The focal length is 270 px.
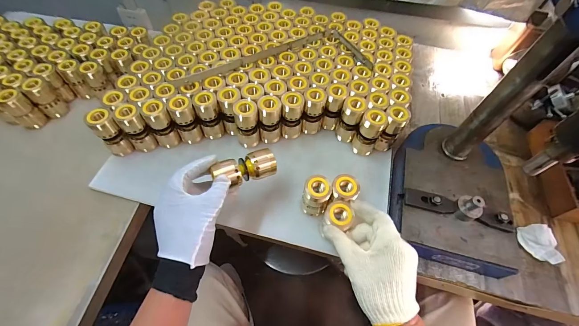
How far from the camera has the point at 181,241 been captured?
31.6 centimetres

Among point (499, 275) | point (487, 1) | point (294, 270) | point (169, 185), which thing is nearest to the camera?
point (169, 185)

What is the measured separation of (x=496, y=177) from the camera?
454 mm

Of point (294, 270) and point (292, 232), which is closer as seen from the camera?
point (292, 232)

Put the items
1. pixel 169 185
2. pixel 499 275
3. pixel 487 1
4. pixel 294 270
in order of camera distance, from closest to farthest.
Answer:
1. pixel 169 185
2. pixel 499 275
3. pixel 487 1
4. pixel 294 270

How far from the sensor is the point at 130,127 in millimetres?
456

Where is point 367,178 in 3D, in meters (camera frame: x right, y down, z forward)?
(0.144, 0.028, 0.498)

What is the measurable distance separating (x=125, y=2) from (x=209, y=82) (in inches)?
23.09

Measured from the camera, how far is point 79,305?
0.37m

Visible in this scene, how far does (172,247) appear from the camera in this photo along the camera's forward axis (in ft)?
1.04

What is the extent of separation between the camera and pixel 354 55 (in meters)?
0.54

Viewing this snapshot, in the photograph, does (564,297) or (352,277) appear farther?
(564,297)

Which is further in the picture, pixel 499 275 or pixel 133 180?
pixel 133 180

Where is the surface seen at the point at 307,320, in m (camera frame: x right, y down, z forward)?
(0.064, 0.577, 0.991)

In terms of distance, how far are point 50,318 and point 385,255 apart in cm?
44.6

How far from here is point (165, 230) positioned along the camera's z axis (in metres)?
0.33

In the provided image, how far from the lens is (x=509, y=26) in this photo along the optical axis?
66.0cm

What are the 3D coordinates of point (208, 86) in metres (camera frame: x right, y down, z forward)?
(-0.145, -0.137, 0.486)

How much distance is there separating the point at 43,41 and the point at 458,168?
863 millimetres

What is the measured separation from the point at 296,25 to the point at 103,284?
1.946 ft

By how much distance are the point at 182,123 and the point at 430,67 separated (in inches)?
23.32

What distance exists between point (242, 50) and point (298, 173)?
273mm

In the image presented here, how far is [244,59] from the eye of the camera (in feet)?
1.68
